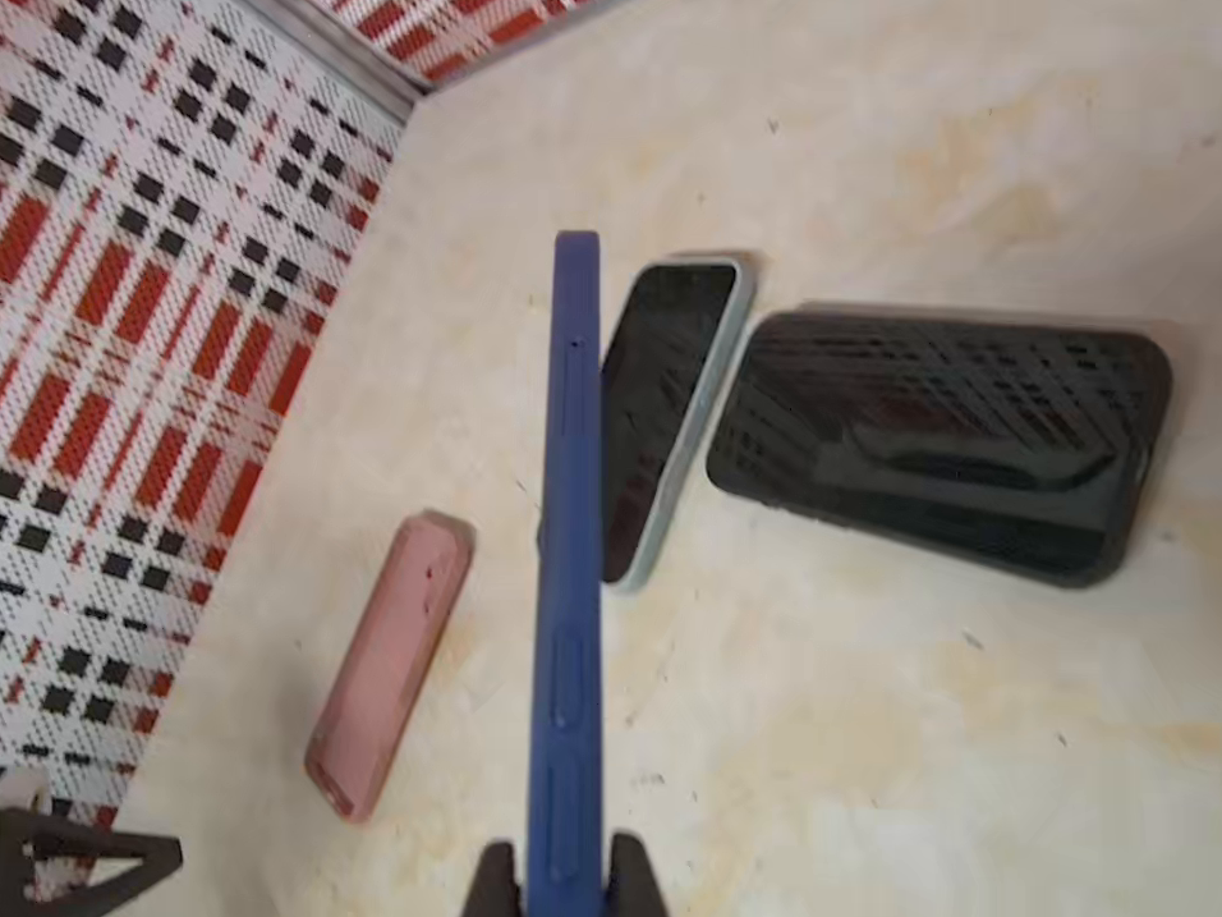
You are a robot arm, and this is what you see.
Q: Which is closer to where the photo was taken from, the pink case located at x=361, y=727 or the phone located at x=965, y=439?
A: The phone
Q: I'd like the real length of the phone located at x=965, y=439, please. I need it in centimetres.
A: ~14.5 centimetres
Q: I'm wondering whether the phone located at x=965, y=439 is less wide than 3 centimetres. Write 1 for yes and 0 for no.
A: 0
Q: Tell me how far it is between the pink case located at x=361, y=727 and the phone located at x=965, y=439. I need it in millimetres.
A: ~349 millimetres
